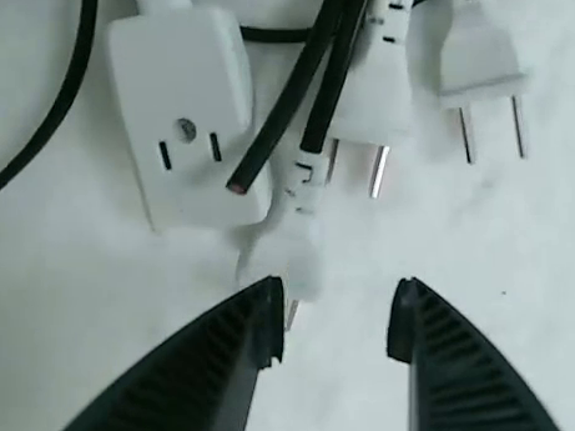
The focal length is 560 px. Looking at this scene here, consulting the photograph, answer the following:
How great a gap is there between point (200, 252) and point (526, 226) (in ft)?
0.307

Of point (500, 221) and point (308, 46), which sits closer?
point (308, 46)

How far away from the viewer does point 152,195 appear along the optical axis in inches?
5.93

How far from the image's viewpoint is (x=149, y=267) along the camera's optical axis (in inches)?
6.37

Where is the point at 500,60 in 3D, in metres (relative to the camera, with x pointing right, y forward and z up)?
(0.051, 0.134, 0.037)

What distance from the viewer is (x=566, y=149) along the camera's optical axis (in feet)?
0.498

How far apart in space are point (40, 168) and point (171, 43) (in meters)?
0.051

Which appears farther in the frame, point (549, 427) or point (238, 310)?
point (238, 310)

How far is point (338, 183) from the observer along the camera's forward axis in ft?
0.507

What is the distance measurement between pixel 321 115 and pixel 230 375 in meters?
0.067

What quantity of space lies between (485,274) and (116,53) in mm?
116

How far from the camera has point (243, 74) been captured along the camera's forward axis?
142 millimetres

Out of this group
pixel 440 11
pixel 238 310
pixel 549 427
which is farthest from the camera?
pixel 440 11

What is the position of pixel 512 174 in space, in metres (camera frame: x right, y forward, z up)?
(0.062, 0.154, 0.011)

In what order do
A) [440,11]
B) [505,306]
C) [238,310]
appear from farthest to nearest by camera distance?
[505,306] → [440,11] → [238,310]

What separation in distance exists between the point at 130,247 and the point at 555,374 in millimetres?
134

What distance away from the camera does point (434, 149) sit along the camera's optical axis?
15.2 centimetres

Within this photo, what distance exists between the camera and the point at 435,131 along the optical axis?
0.151 m

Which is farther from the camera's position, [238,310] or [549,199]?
[549,199]

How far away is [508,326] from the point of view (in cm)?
16.6

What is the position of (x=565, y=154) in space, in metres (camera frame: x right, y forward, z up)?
(0.077, 0.152, 0.017)

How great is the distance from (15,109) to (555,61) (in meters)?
0.141

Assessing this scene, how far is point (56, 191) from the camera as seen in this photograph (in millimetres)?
156
